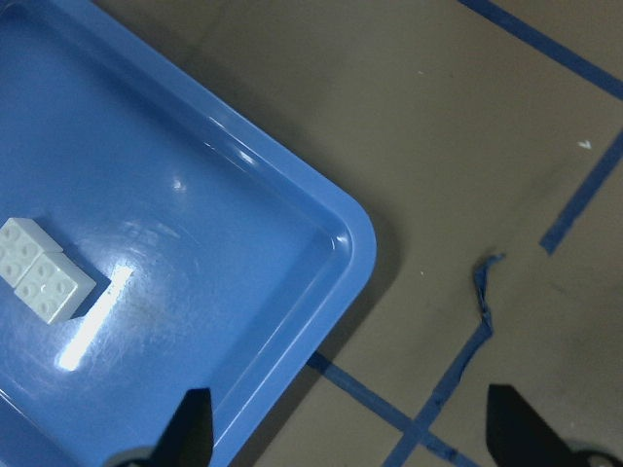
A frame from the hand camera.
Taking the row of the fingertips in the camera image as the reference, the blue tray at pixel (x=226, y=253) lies above it.
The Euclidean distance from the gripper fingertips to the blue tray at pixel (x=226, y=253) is 15.3 centimetres.
